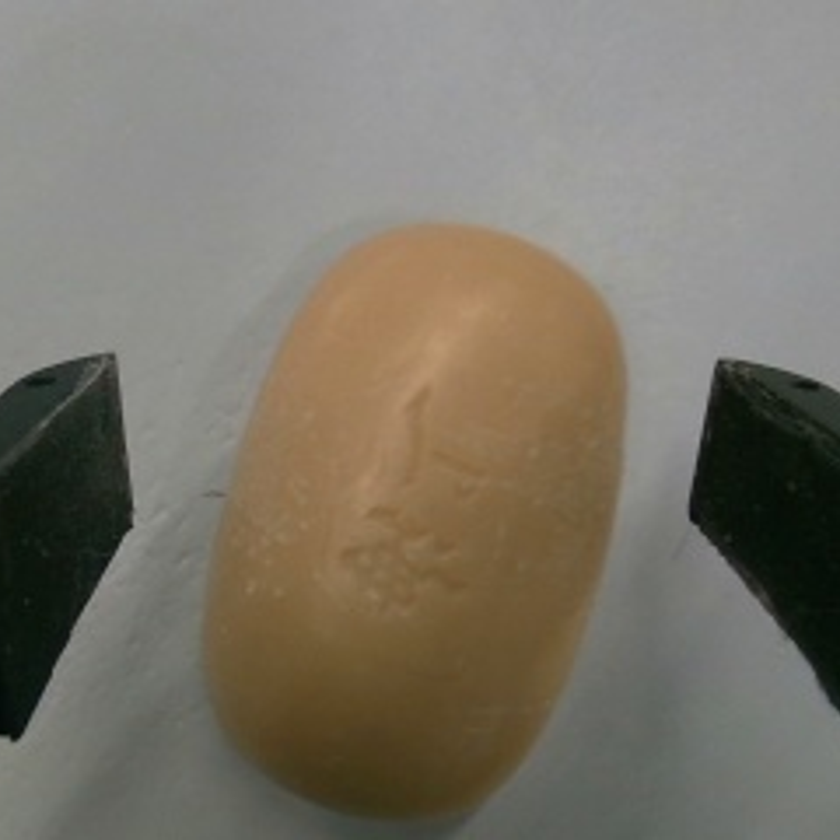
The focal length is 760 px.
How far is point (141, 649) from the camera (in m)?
0.131
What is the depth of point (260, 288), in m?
0.141
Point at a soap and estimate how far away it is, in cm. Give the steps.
Pixel: (411, 537)
Edges: (236, 475), (599, 566)
Size in the image = √((599 - 236)² + (566 - 475)²) = 374 px
Actual size ≈ 5.5 cm
Distance from the camera = focal length × actual size / size in the image = 760 × 5.5 / 374 = 11.2 cm
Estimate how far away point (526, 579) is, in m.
0.106
